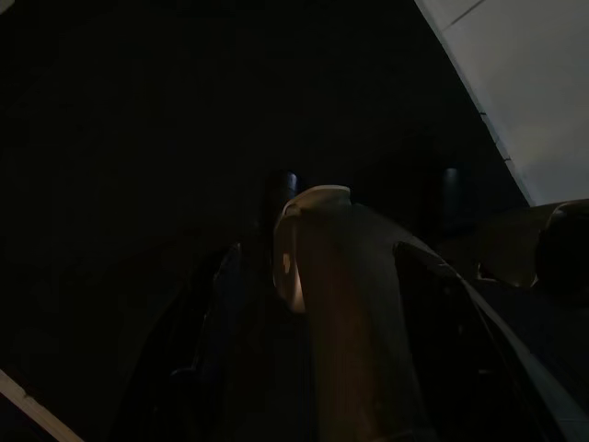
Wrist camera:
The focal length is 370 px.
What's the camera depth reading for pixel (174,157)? 58.0 centimetres
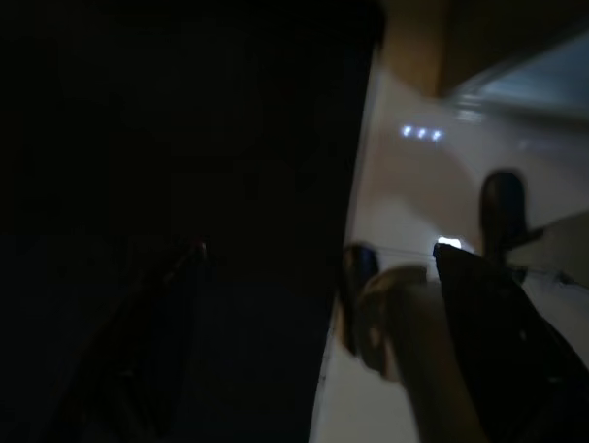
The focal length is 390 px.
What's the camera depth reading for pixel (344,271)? 59.2 centimetres
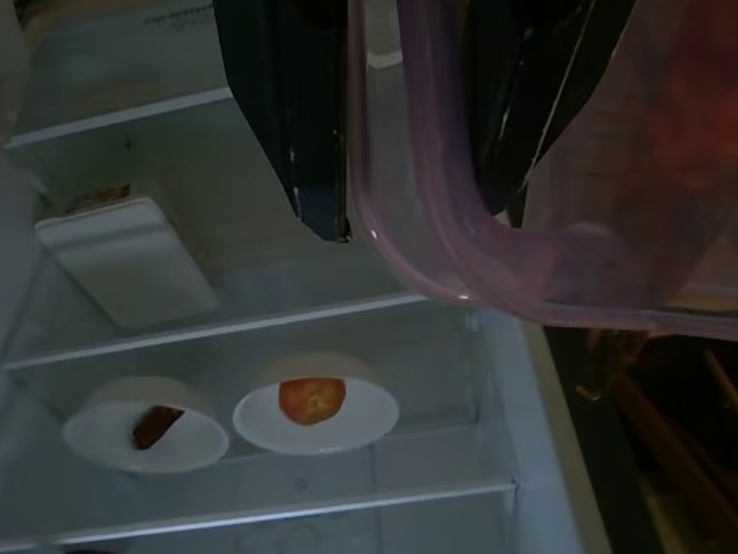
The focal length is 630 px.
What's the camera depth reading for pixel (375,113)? 8.2 centimetres
